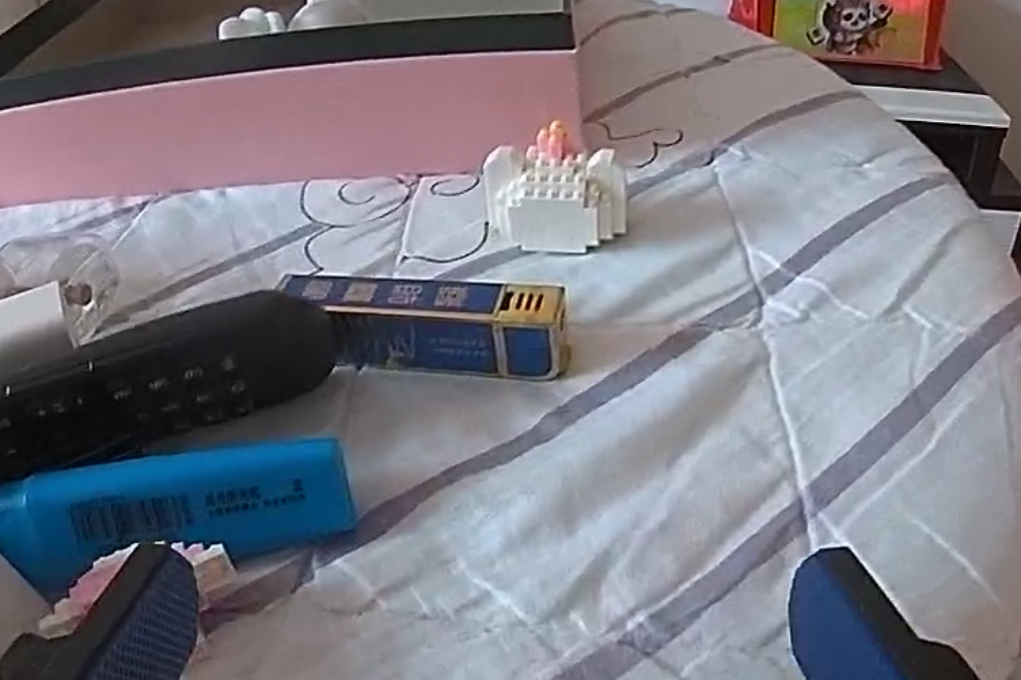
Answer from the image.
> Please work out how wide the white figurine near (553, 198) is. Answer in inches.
approximately 1.7 inches
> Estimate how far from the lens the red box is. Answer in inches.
approximately 44.4 inches
